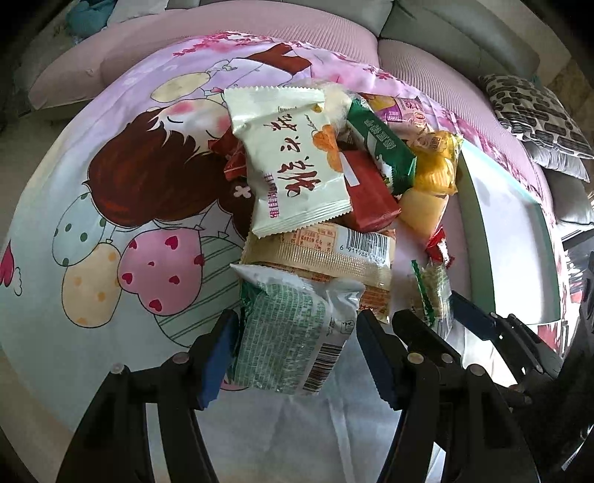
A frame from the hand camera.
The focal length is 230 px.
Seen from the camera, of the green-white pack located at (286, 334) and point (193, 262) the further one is point (193, 262).
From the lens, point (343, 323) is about 10.2 cm away.
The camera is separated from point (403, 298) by 15.6 cm.
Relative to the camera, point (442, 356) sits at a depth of 7.7 cm.
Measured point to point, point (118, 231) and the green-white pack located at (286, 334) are 13.4 cm apart.
